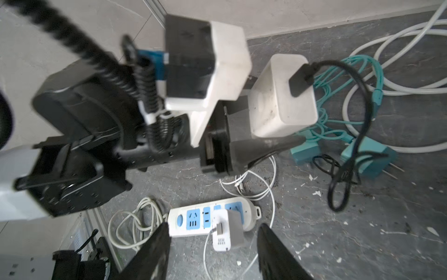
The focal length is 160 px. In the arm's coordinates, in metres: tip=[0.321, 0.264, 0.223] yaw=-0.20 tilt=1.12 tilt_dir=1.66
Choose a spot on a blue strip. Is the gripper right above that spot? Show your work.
Blue strip: pixel (191, 216)
Going straight down, the gripper lands at: (279, 240)
Gap right in the picture: about -0.157 m
Gap up in the picture: about 0.042 m
Picture right, in the arm's axes = (cos(yaw), sin(yaw)) = (cos(-0.20), sin(-0.20)) = (0.980, -0.199)
Picture up, in the arm's axes = (-sin(yaw), cos(yaw)) = (0.199, 0.980)
Move = gap right * picture right + gap up * picture up = -0.157 * (0.980, -0.199) + 0.042 * (0.199, 0.980) = (-0.146, 0.072) m
Goal = tip + move = (0.321, 0.264) + (-0.146, 0.072) = (0.175, 0.336) m
Length of the move = sqrt((-0.146)^2 + 0.072^2) = 0.163 m
Lined up (within 0.02 m)? 0.163 >= 0.02, so no
